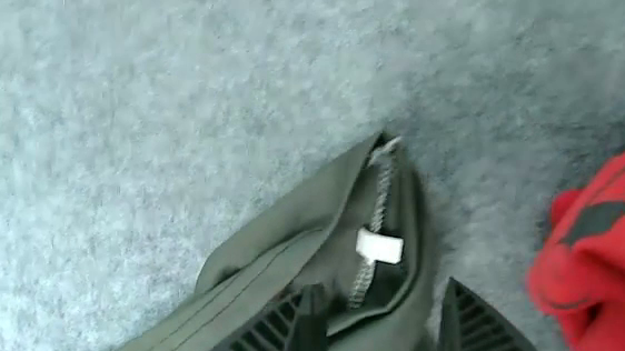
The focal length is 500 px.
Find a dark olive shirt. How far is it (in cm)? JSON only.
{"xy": [239, 293], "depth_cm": 21.5}
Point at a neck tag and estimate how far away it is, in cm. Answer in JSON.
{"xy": [379, 248], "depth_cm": 20.4}
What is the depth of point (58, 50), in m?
0.270
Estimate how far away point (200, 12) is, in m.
0.259
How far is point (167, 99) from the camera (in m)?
0.261
